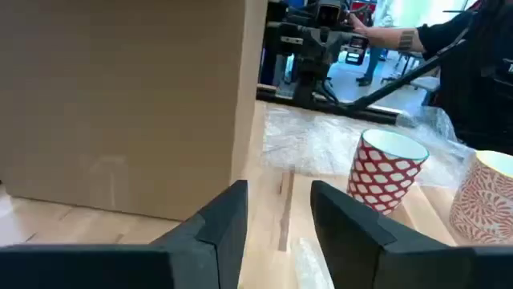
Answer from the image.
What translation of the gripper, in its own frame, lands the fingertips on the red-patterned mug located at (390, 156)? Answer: Right: 148 mm, down: 61 mm, forward: 193 mm.
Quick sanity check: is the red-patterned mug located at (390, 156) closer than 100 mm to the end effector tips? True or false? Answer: False.
